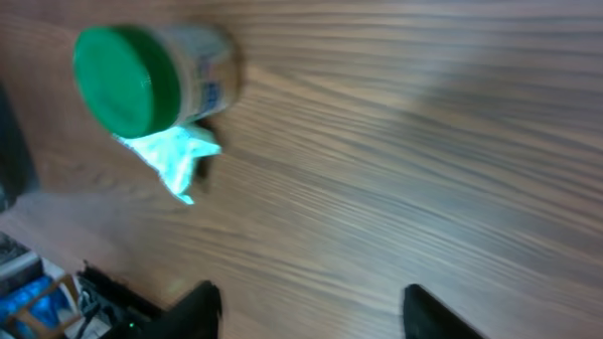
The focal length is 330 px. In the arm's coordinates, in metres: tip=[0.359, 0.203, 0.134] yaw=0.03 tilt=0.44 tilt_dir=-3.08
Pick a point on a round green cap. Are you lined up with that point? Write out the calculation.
Round green cap: at (124, 68)
Going straight down, the gripper lands at: (414, 147)
Gap right in the image ≈ -0.153 m
Gap up in the image ≈ 0.050 m
Image right, in the arm's axes = (cos(yaw), sin(yaw)) = (cos(0.03), sin(0.03)) = (1.000, 0.030)
Image up, in the arm's axes = (-sin(yaw), cos(yaw)) = (-0.030, 1.000)
Move = gap right × image right + gap up × image up = -0.153 × (1.000, 0.030) + 0.050 × (-0.030, 1.000) = (-0.154, 0.045) m
Target = tip + move = (0.359, 0.203) + (-0.154, 0.045) = (0.205, 0.248) m
Distance to move = √((-0.154)² + 0.045²) = 0.160 m
Lined up (within 0.02 m)? 0.160 ≥ 0.02, so no
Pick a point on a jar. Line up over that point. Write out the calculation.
Jar: at (155, 73)
Going straight down, the gripper lands at: (414, 147)
Gap right in the image ≈ -0.136 m
Gap up in the image ≈ 0.047 m
Image right, in the arm's axes = (cos(yaw), sin(yaw)) = (cos(0.03), sin(0.03)) = (1.000, 0.030)
Image up, in the arm's axes = (-sin(yaw), cos(yaw)) = (-0.030, 1.000)
Move = gap right × image right + gap up × image up = -0.136 × (1.000, 0.030) + 0.047 × (-0.030, 1.000) = (-0.137, 0.043) m
Target = tip + move = (0.359, 0.203) + (-0.137, 0.043) = (0.222, 0.246) m
Distance to move = √((-0.137)² + 0.043²) = 0.144 m
Lined up before the move (within 0.02 m)? 0.144 ≥ 0.02, so no
